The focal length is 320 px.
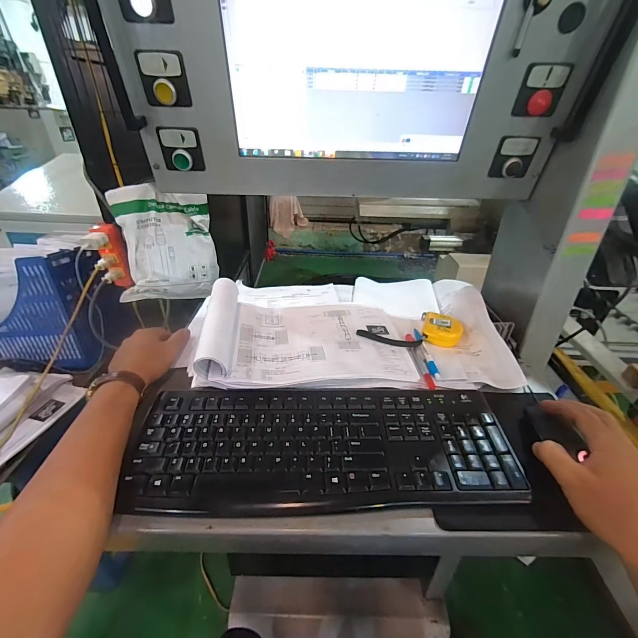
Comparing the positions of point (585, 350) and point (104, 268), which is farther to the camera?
point (585, 350)

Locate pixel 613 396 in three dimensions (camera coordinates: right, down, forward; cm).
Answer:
(96.6, 25.3, 104.9)

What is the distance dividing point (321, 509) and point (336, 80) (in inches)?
20.81

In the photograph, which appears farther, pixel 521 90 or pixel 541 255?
pixel 541 255

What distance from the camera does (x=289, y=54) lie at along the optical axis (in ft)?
1.367

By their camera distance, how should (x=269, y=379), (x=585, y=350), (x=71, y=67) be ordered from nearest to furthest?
1. (x=269, y=379)
2. (x=71, y=67)
3. (x=585, y=350)

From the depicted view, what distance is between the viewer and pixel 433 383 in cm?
45.0

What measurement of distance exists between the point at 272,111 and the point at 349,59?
0.123 meters

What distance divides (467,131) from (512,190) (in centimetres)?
13.3

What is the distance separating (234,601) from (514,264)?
4.083 feet

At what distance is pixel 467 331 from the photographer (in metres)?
0.567

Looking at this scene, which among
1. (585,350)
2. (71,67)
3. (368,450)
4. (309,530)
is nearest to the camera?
(309,530)

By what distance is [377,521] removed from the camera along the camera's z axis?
32.3 centimetres

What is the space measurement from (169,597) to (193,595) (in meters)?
0.074

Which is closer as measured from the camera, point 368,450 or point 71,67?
point 368,450

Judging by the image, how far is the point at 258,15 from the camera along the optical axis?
1.282 ft

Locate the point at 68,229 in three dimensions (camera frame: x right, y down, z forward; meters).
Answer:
(-1.379, -0.489, 1.756)

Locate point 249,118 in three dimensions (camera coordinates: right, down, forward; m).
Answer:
(-0.101, -0.291, 0.462)

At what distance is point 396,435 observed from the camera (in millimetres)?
383

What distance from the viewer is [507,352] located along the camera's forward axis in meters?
0.489

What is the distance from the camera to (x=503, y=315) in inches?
23.89

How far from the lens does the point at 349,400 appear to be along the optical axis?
0.421m

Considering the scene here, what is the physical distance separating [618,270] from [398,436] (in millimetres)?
450
